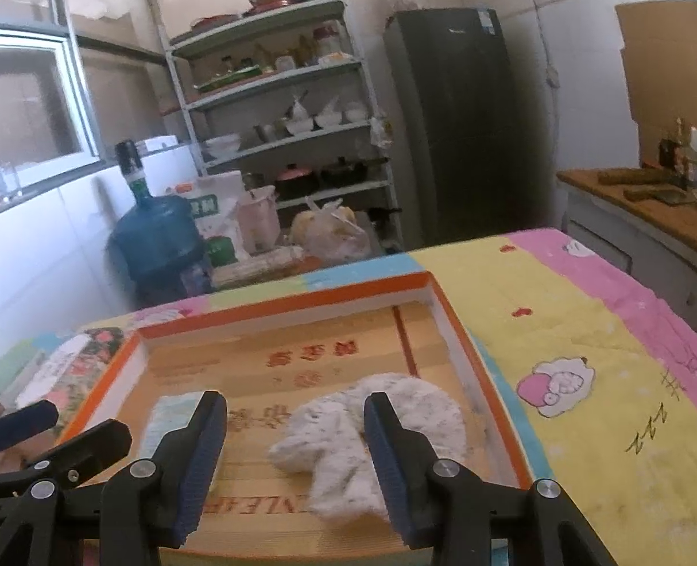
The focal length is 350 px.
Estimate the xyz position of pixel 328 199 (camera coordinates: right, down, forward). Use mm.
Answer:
(-108, -471, 1961)

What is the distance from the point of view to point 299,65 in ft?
5.951

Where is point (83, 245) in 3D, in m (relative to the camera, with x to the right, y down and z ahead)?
(-0.717, -0.117, 0.770)

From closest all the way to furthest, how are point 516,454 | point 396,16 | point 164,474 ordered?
point 164,474 → point 516,454 → point 396,16

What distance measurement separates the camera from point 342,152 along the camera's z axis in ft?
6.748

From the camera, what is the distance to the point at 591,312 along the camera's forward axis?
0.841 ft

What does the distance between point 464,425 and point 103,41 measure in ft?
5.718

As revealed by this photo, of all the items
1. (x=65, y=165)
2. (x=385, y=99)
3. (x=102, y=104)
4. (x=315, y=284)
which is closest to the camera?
(x=315, y=284)

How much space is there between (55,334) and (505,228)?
2.016m

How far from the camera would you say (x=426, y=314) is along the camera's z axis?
301mm

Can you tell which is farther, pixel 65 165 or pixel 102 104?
pixel 102 104

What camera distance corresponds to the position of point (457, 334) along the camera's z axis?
0.241m

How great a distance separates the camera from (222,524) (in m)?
0.153

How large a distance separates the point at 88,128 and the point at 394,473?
4.582ft

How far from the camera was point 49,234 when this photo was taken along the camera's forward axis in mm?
633

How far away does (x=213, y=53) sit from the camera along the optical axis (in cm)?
174.6

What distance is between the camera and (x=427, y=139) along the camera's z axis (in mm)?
1637

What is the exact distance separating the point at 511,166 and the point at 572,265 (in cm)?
162.0

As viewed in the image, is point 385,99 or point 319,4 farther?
point 385,99

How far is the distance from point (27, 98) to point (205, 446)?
124.1cm

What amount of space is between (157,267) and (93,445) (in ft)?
3.113

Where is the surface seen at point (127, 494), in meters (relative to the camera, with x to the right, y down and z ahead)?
(-0.047, 0.046, 0.055)

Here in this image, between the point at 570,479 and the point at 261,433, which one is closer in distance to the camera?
the point at 570,479
